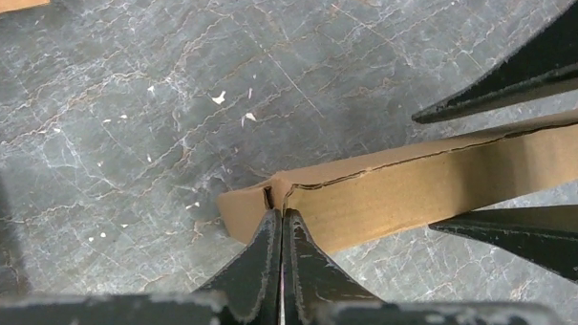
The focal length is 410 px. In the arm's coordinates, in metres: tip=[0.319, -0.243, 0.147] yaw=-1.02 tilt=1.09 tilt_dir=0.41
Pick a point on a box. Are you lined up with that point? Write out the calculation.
Box: at (375, 195)
Going straight down, the gripper lands at: (230, 233)
Offset right in the image ≈ 0.041 m
Offset up in the image ≈ 0.011 m
Image right, in the arm's axes = (cos(yaw), sin(yaw)) = (cos(-1.02), sin(-1.02)) = (0.523, -0.852)
Image up, in the arm's axes = (-sin(yaw), cos(yaw)) = (0.852, 0.523)
Move = offset right × image right + offset up × image up = 0.041 × (0.523, -0.852) + 0.011 × (0.852, 0.523) = (0.031, -0.029) m
Target = tip + move = (0.319, -0.243) + (0.031, -0.029) = (0.350, -0.272) m
Distance to move = √(0.031² + (-0.029)²) = 0.042 m
Lined up (within 0.02 m)? 0.042 ≥ 0.02, so no
